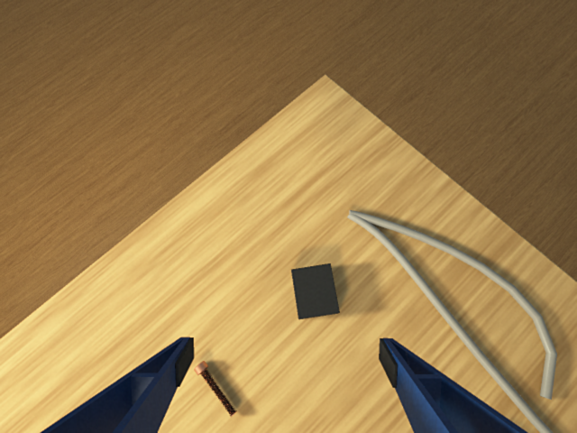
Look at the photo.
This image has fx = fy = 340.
Where does the block sit laterally compared with the fingertips?
=> 0.8 inches to the right
Where does the bolt sit laterally compared with the fingertips?
=> 2.0 inches to the left
Where does pixel (300, 390) sit laterally compared with the fingertips?
=> 0.4 inches to the right
Where does pixel (393, 269) sit laterally compared with the fingertips?
=> 3.2 inches to the right
Where does pixel (151, 273) sit laterally compared with the fingertips?
=> 4.3 inches to the left
In the camera on the hand, the bolt is how much up or down from the gripper center line?
=> 3.3 inches down
how far till the fingertips are even with the block
=> 4.6 inches
